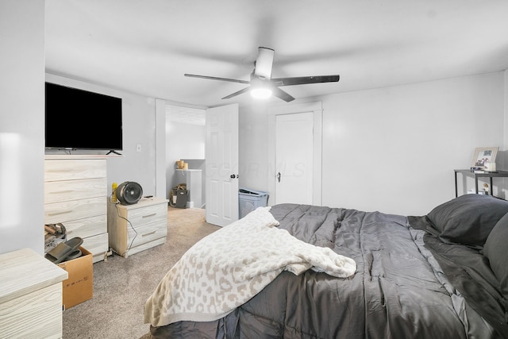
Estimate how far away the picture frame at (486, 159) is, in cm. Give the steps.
Edge pixels: (472, 157), (496, 157)
True size ≈ 26.8 cm
Size in the image = 496 − 472 = 24 px
Focal length ≈ 220 px
Distance from the camera = focal length × true size ÷ size in the image = 220 × 26.8 ÷ 24 = 245.7 cm
